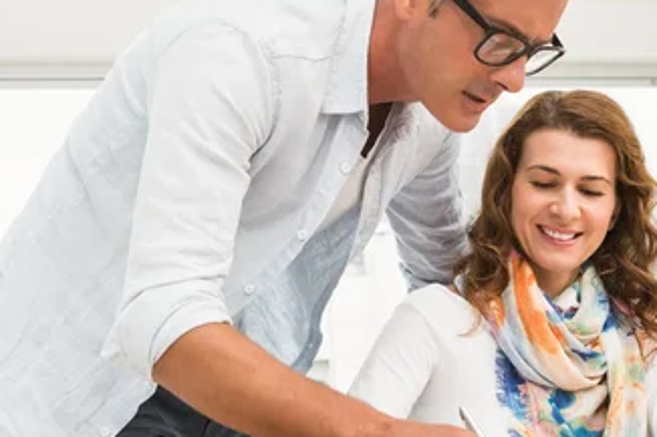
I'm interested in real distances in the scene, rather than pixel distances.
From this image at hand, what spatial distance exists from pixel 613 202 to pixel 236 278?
0.69 meters

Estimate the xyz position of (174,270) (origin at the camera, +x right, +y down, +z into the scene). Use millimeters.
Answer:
(-135, 46, 1208)

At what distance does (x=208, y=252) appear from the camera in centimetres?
124

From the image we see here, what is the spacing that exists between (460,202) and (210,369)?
0.76 m

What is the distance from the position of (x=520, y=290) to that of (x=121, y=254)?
566 millimetres

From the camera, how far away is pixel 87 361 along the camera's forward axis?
1.46 m

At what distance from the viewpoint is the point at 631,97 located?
5.41 meters

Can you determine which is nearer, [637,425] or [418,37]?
[418,37]

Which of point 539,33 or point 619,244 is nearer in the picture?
point 539,33

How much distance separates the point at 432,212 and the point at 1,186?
3317 millimetres

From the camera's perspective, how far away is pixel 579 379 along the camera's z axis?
168cm

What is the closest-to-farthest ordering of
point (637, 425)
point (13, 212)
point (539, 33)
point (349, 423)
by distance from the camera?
point (349, 423), point (539, 33), point (637, 425), point (13, 212)

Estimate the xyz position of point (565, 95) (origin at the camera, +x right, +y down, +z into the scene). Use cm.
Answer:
(33, -17, 195)

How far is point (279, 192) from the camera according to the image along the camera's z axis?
1.43 metres

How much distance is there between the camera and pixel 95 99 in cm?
151

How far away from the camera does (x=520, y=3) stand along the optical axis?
1.37 m

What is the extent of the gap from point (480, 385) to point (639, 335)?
0.25 m

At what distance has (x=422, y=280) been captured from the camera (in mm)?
1912

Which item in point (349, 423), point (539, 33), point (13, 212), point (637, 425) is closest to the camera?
point (349, 423)

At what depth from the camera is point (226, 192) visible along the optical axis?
1.26 m

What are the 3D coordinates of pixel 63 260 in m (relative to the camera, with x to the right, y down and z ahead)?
(-0.28, 0.05, 1.48)

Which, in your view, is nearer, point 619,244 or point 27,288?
point 27,288

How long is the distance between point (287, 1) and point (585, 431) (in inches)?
25.6
